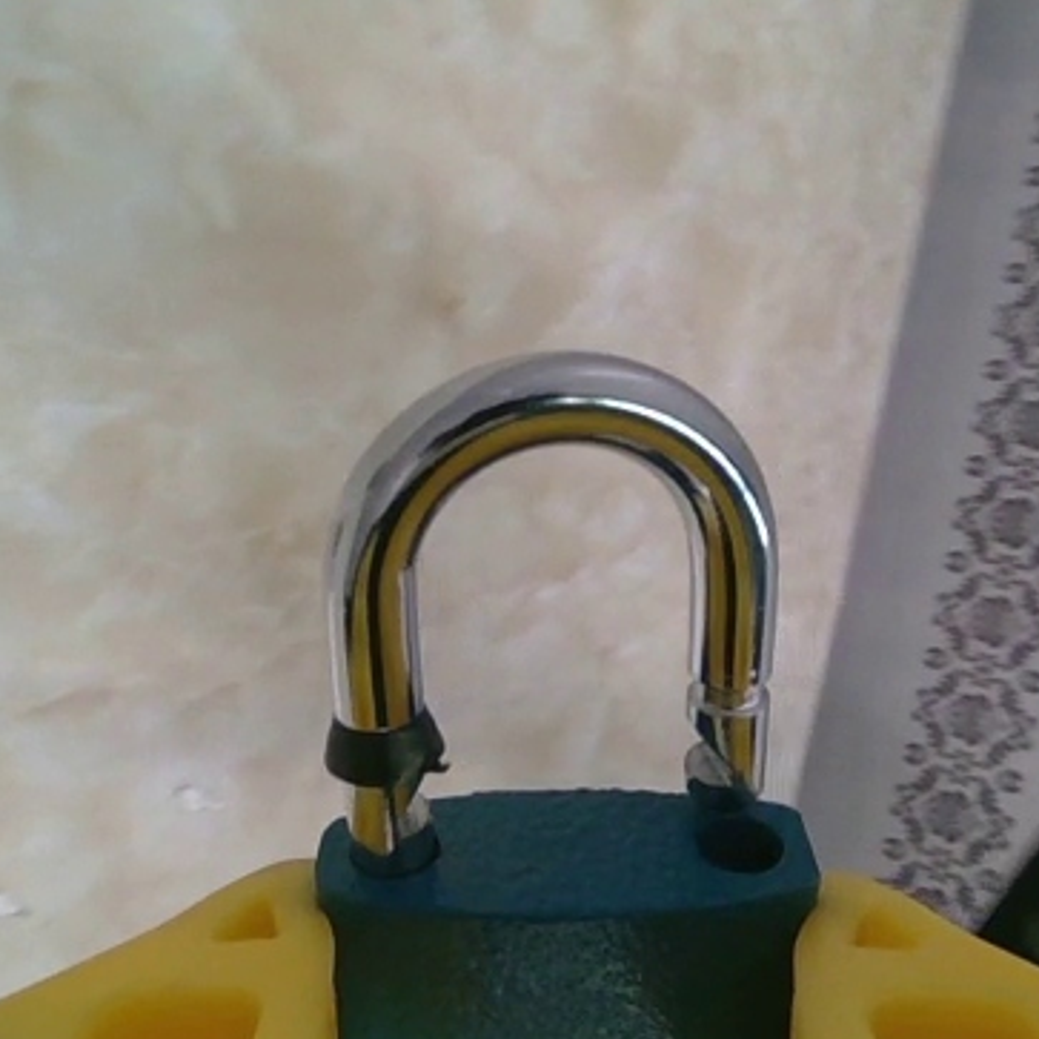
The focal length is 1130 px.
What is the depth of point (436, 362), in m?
0.332
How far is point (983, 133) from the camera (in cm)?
69.6
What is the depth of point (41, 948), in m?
0.257
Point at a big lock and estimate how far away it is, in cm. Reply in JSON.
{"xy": [568, 957], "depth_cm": 7.6}
